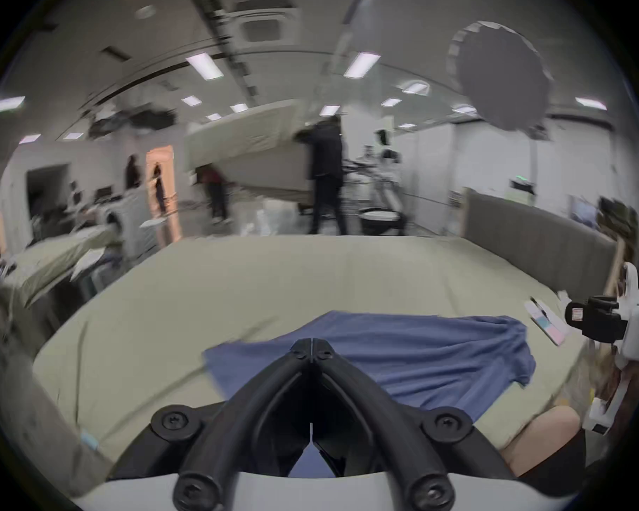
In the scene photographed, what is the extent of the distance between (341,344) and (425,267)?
0.577m

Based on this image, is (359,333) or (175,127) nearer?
(359,333)

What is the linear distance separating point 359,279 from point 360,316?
0.211 metres

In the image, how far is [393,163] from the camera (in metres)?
2.443

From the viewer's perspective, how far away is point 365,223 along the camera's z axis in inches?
112.84

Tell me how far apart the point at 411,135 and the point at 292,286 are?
3.988m

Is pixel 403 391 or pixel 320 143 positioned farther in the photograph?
pixel 320 143

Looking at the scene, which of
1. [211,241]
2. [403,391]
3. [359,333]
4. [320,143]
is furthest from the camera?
[320,143]

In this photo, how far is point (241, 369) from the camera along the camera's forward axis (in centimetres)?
30.8

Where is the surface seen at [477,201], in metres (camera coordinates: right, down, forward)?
(1.101, -0.369, 1.072)

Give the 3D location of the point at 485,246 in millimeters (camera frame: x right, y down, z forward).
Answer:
(1109, -57, 1038)

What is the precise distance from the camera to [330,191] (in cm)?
217.8

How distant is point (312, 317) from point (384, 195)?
8.899ft

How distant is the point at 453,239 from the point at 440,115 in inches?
359.27

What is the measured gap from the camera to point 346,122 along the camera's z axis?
5464 mm

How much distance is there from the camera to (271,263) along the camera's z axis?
30.85 inches

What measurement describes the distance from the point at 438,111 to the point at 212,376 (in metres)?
10.417

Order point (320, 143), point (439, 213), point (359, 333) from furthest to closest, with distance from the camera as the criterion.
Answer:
point (439, 213) > point (320, 143) > point (359, 333)

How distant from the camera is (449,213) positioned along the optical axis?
2581mm

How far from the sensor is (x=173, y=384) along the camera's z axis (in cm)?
25.0

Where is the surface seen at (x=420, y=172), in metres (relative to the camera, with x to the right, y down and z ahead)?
(1.843, -1.493, 3.138)

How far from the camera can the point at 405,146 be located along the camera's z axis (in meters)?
3.436

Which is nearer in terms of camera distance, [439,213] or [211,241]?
[211,241]
